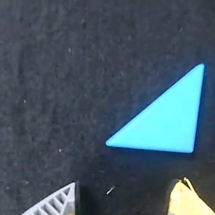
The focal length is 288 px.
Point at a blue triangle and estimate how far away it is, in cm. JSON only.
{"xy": [167, 121], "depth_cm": 13.2}
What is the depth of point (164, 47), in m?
0.129
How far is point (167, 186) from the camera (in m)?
0.137
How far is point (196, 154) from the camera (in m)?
0.135
